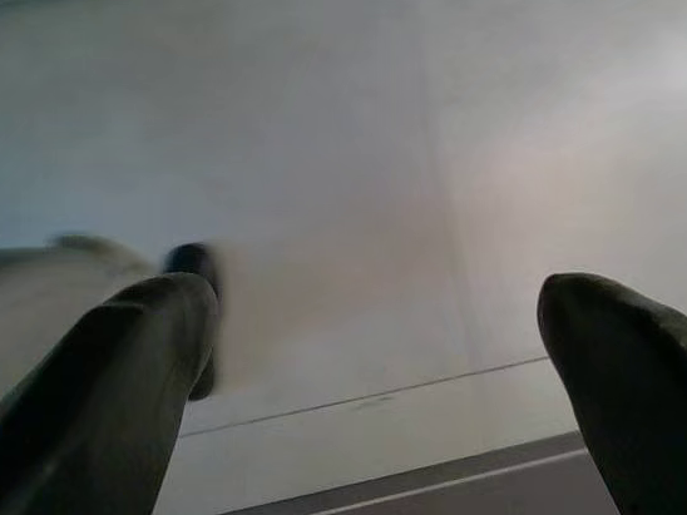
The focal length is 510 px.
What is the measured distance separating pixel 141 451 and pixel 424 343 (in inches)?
24.07

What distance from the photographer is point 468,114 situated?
24.79 inches

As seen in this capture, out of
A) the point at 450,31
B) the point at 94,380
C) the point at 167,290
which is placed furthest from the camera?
the point at 450,31

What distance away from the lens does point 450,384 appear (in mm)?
665

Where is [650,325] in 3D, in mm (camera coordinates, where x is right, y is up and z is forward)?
(44, -10, 71)

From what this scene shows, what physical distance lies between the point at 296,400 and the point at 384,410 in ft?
0.380

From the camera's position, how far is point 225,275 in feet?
2.121

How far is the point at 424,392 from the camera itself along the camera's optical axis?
66.5cm

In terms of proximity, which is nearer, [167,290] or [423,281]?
[167,290]

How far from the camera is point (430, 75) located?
24.55 inches

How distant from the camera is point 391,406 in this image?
66.6 centimetres

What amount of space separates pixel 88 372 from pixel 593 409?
0.252ft

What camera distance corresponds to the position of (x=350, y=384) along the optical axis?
0.666 meters

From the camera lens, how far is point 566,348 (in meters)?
0.092

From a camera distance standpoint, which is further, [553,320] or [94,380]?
[553,320]

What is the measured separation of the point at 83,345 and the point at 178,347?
0.020m

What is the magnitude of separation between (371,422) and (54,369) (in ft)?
2.098

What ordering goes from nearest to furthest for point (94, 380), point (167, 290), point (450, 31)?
1. point (94, 380)
2. point (167, 290)
3. point (450, 31)

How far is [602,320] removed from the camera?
80 mm

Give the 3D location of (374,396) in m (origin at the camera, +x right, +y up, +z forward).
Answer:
(0.041, -0.183, 0.666)

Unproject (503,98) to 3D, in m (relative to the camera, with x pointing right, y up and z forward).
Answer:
(0.202, 0.201, 0.629)

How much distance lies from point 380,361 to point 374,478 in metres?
0.154

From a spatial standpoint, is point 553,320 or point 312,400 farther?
point 312,400
